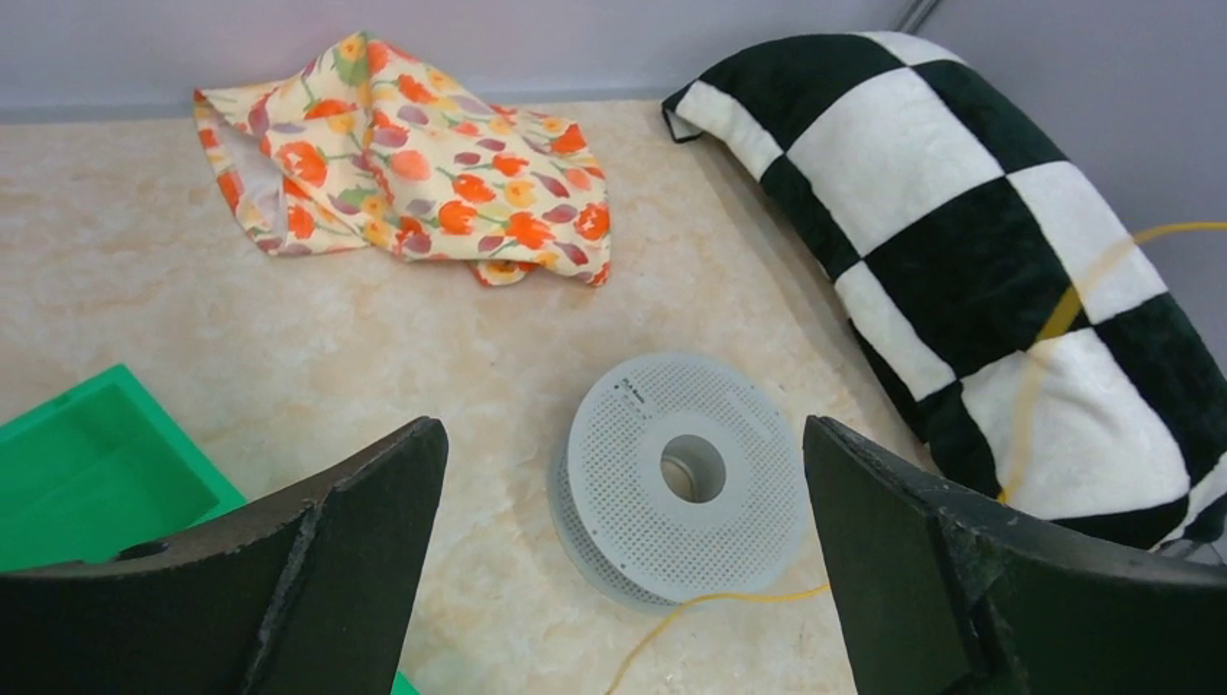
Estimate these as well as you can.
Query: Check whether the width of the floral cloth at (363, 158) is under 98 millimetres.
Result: no
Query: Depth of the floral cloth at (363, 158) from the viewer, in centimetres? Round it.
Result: approx. 56 centimetres
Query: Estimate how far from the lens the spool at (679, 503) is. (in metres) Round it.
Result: approx. 0.46 metres
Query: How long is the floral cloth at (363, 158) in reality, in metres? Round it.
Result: approx. 0.37 metres
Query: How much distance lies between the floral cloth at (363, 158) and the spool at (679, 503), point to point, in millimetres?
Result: approx. 410 millimetres
